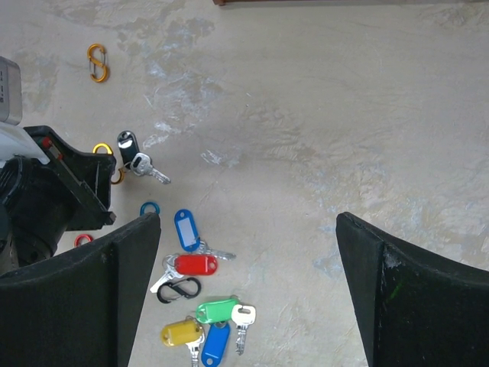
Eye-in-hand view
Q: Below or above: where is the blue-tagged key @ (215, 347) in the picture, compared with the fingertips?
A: below
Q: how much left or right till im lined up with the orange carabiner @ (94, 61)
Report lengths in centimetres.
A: 19.6 left
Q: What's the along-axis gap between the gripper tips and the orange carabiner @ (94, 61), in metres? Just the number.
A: 0.279
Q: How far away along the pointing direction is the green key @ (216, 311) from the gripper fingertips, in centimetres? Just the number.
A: 1.5
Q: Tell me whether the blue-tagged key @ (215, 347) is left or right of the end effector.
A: left
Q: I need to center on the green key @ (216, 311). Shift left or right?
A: left
